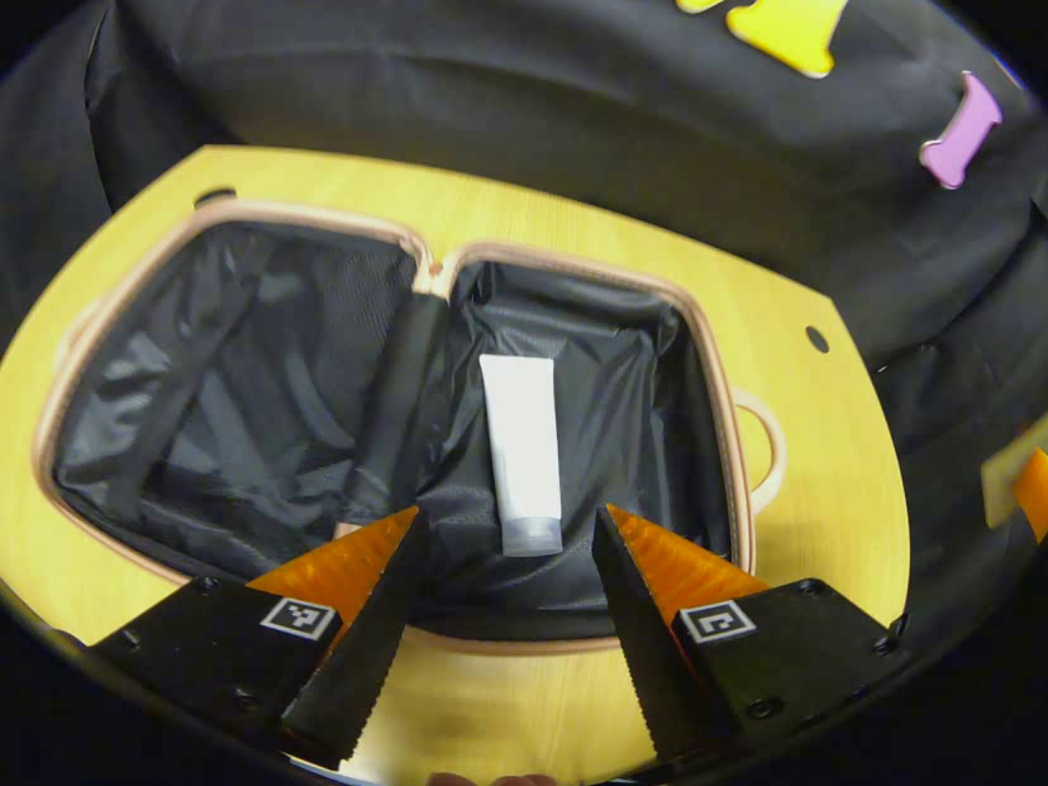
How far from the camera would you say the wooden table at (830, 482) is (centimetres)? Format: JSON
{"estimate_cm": 34.5}
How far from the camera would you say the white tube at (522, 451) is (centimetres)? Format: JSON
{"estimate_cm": 25.4}
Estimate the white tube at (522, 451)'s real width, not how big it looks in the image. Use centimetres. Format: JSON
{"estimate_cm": 4.4}
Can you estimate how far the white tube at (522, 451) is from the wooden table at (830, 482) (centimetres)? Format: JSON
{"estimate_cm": 38.0}
